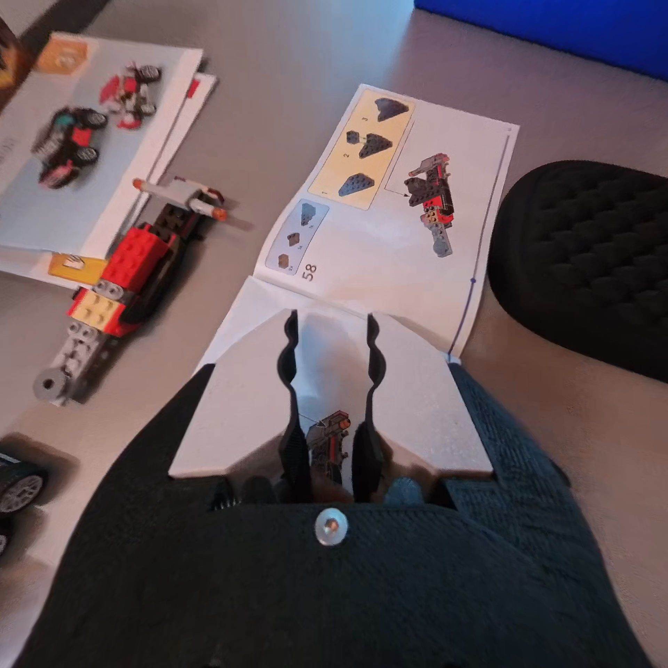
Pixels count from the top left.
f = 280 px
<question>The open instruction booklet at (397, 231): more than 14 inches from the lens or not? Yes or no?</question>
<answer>no</answer>
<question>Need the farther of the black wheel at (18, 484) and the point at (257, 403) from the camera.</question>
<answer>black wheel at (18, 484)</answer>
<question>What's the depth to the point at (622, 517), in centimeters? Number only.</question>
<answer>12.5</answer>
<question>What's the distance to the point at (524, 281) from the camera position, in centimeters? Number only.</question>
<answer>14.8</answer>
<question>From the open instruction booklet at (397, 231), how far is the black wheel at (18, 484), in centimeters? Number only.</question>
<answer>22.3</answer>
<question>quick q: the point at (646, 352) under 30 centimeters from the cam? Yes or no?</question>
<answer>yes</answer>
